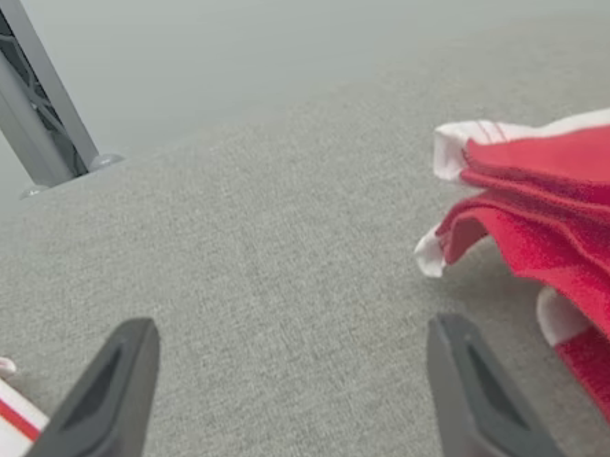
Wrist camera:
From where this photo was taken, how far away is the surface at 138,210 (cm)? No need to be exact. Answer: 32
From the camera's point of view, is the surface at 103,261 more than 20 cm away? Reply YES or NO. Answer: YES
The surface at 368,437 is how far from the camera (cm)? No need to be exact. Answer: 18
How far do you reckon the surface at 103,261 is from the surface at 138,210 (cm)? No need to be exact. Answer: 4
Tell me how far into the scene the surface at 348,369 sits, measured from the camera. [cm] No need to be exact. Answer: 20
dist the surface at 348,369 to the surface at 275,135 (cm)? No need to be exact. Answer: 18
Is it the surface at 495,212 or the surface at 275,135 that's closer to the camera? Answer: surface at 495,212
Compute the depth of the surface at 602,393 in camera coordinates. [cm] No need to be exact. Answer: 17
